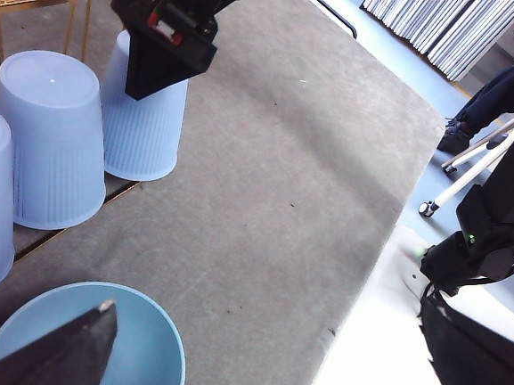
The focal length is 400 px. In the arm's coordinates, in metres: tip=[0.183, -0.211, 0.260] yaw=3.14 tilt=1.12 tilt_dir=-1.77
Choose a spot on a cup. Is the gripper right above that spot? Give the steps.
Cup: at (141, 125)
Where the gripper would land: below the image
Error right in the image ≈ -0.064 m
Error up in the image ≈ 0.217 m
Image right, in the arm's axes = (cos(yaw), sin(yaw)) = (cos(3.14), sin(3.14)) = (-1.000, 0.002)
Image up, in the arm's axes = (-sin(yaw), cos(yaw)) = (-0.002, -1.000)
Move = error right · image right + error up · image up = -0.064 · (-1.000, 0.002) + 0.217 · (-0.002, -1.000) = (0.064, -0.217) m
Target = tip + move = (0.183, -0.211) + (0.064, -0.217) = (0.247, -0.428) m
Length of the move = √(0.064² + (-0.217)²) = 0.226 m
Lined up (within 0.02 m)? 0.226 ≥ 0.02, so no
